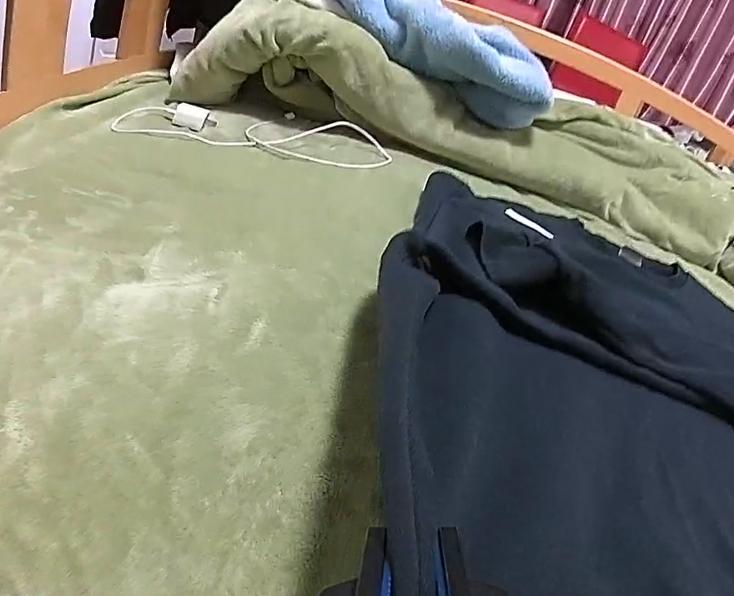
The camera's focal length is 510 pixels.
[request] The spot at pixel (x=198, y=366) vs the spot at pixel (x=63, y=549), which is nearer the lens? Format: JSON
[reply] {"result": "spot at pixel (x=63, y=549)"}
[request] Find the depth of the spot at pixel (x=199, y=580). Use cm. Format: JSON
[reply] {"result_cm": 16.5}
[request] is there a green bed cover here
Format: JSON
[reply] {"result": true}
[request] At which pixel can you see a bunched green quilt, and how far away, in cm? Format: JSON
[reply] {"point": [449, 113], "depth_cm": 70.0}
